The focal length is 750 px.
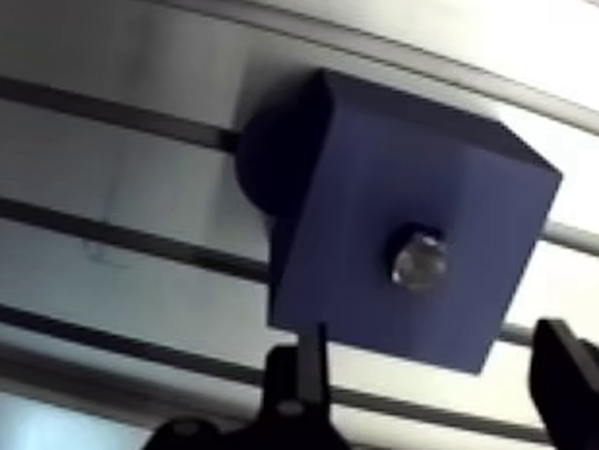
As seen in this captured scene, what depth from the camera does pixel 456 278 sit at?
0.230m

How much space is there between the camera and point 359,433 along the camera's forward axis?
33.8cm

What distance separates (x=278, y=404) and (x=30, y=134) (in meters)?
0.193

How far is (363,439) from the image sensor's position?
33.9 cm

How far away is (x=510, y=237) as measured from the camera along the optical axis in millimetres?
226

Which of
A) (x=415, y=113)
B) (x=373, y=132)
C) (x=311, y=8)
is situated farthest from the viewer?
(x=311, y=8)

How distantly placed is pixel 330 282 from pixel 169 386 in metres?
0.131

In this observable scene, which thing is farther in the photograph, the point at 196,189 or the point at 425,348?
the point at 196,189

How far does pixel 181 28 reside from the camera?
269mm

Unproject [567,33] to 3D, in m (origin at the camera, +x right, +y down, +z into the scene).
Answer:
(0.104, -0.076, 0.272)

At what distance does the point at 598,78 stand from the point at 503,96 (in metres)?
0.040

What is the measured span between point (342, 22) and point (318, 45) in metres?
0.013

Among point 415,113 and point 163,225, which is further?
point 163,225

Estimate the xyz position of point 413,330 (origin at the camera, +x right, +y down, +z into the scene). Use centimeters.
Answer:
(3.7, 3.4, 23.6)

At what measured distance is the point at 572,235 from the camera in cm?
30.9

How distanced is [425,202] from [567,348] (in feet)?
0.257

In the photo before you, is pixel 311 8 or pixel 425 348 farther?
pixel 311 8

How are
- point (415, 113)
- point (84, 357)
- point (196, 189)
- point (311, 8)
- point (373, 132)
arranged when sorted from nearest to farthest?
point (373, 132)
point (415, 113)
point (311, 8)
point (196, 189)
point (84, 357)

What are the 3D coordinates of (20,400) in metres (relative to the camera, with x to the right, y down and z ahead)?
(-0.125, 0.077, 0.311)

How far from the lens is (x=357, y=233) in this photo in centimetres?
22.4

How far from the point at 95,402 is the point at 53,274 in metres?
0.061

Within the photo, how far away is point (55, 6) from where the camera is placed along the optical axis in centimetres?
26.5

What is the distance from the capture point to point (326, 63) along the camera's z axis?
276 mm
